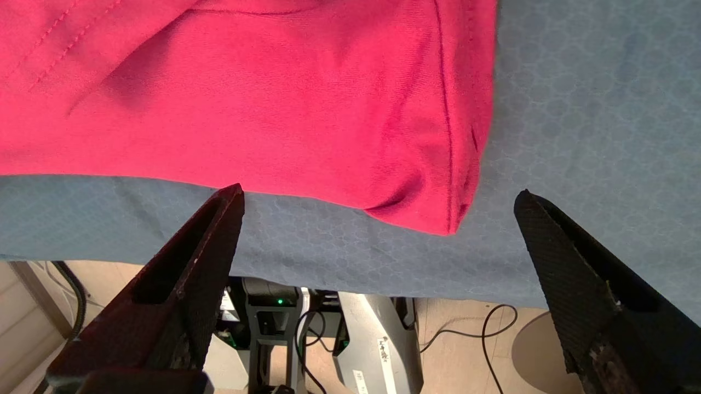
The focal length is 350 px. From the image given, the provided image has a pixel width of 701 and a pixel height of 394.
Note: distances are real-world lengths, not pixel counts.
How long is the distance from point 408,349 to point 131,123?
28.47 inches

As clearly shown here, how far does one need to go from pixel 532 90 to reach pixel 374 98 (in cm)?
5.6

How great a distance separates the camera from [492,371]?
3.289 ft

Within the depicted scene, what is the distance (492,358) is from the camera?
0.984 m

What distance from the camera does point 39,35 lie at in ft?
0.377

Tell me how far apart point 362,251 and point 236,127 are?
0.311 ft

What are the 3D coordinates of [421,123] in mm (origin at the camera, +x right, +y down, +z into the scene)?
(22, -24, 112)

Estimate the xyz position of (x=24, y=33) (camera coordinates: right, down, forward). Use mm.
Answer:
(-107, -54, 115)

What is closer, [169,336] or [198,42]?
[169,336]

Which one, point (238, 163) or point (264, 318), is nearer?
point (238, 163)

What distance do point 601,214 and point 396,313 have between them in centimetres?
60.0

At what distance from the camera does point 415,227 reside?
0.130 metres

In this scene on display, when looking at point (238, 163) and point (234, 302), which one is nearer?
point (238, 163)

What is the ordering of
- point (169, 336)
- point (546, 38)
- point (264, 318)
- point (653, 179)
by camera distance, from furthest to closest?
1. point (264, 318)
2. point (653, 179)
3. point (546, 38)
4. point (169, 336)

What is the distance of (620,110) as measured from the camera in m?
0.123

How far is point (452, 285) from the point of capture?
0.194 meters

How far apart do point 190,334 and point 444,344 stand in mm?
1050

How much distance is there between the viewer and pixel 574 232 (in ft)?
0.285

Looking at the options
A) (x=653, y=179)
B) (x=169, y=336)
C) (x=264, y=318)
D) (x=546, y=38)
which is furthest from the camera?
(x=264, y=318)

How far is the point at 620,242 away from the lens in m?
0.156

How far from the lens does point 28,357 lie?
1.283 meters

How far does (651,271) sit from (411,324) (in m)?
0.618

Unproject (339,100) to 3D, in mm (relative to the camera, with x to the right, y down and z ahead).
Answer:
(-4, -34, 123)
